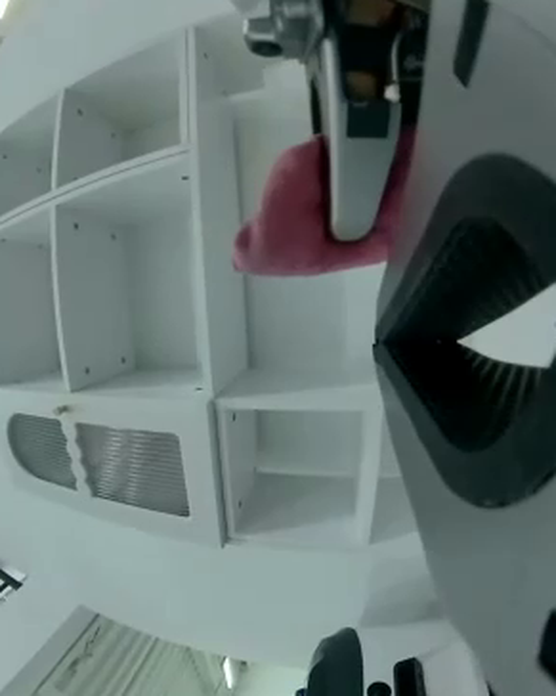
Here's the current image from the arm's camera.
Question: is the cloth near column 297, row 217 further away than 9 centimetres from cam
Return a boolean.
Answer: true

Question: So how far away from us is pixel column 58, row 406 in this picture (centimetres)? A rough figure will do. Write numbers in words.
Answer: forty-nine centimetres

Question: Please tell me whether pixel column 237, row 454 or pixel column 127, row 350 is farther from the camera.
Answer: pixel column 127, row 350

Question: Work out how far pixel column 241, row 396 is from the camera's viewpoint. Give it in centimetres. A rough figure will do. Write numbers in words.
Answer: forty-six centimetres

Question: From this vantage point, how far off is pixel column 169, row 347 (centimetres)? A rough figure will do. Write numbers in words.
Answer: seventy centimetres

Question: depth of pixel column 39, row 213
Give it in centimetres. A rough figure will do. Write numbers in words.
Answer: forty-five centimetres

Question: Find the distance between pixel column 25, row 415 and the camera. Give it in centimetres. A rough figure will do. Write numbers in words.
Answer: fifty-one centimetres

